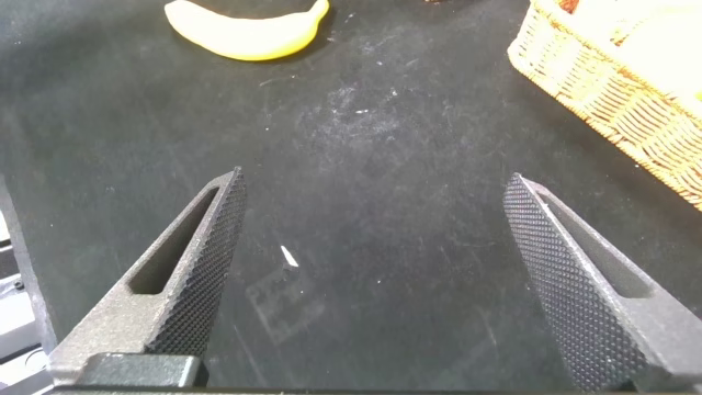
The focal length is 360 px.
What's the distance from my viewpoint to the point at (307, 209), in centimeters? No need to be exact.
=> 30
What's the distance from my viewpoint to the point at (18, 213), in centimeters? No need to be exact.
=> 34
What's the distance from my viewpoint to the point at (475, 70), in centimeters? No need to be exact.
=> 33
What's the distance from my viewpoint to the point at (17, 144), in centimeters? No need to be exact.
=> 37
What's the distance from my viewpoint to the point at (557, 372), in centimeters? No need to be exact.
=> 23
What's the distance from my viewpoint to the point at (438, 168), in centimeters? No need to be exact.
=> 30
